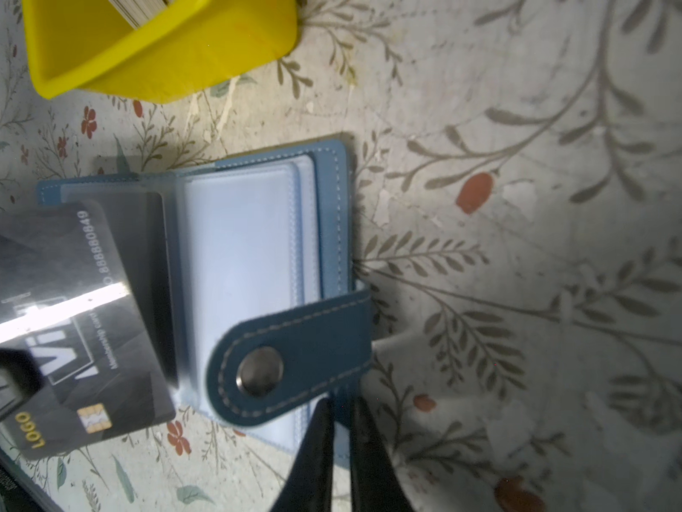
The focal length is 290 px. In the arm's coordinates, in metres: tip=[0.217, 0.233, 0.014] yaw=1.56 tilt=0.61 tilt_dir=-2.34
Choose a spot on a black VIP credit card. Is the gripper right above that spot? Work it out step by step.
Black VIP credit card: at (39, 295)
Going straight down, the gripper lands at: (346, 415)
Gap right in the picture ≈ -0.089 m
Gap up in the picture ≈ 0.036 m
Picture right, in the arm's axes = (cos(yaw), sin(yaw)) = (cos(1.56), sin(1.56)) = (0.011, 1.000)
Picture up, in the arm's axes = (-sin(yaw), cos(yaw)) = (-1.000, 0.011)
Move = gap right × picture right + gap up × picture up = -0.089 × (0.011, 1.000) + 0.036 × (-1.000, 0.011) = (-0.037, -0.089) m
New position = tip + move = (0.217, 0.233) + (-0.037, -0.089) = (0.180, 0.144) m
Length of the move = √((-0.037)² + (-0.089)²) = 0.096 m
Lined up (within 0.02 m)? 0.096 ≥ 0.02, so no
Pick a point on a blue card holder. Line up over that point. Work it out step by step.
Blue card holder: at (318, 333)
Going straight down, the gripper lands at: (346, 415)
Gap right in the picture ≈ 0.006 m (measured parallel to the ground, though from here the point appears left of the landing spot)
Gap up in the picture ≈ 0.033 m
Picture right, in the arm's axes = (cos(yaw), sin(yaw)) = (cos(1.56), sin(1.56)) = (0.011, 1.000)
Picture up, in the arm's axes = (-sin(yaw), cos(yaw)) = (-1.000, 0.011)
Move = gap right × picture right + gap up × picture up = 0.006 × (0.011, 1.000) + 0.033 × (-1.000, 0.011) = (-0.033, 0.006) m
New position = tip + move = (0.217, 0.233) + (-0.033, 0.006) = (0.184, 0.239) m
Length of the move = √((-0.033)² + 0.006²) = 0.034 m
Already lined up (within 0.02 m)? 0.034 ≥ 0.02, so no
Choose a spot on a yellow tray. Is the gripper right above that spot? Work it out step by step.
Yellow tray: at (207, 39)
Going straight down, the gripper lands at: (346, 415)
Gap right in the picture ≈ -0.029 m
Gap up in the picture ≈ 0.106 m
Picture right, in the arm's axes = (cos(yaw), sin(yaw)) = (cos(1.56), sin(1.56)) = (0.011, 1.000)
Picture up, in the arm's axes = (-sin(yaw), cos(yaw)) = (-1.000, 0.011)
Move = gap right × picture right + gap up × picture up = -0.029 × (0.011, 1.000) + 0.106 × (-1.000, 0.011) = (-0.106, -0.028) m
New position = tip + move = (0.217, 0.233) + (-0.106, -0.028) = (0.111, 0.205) m
Length of the move = √((-0.106)² + (-0.028)²) = 0.110 m
Lined up (within 0.02 m)? 0.110 ≥ 0.02, so no
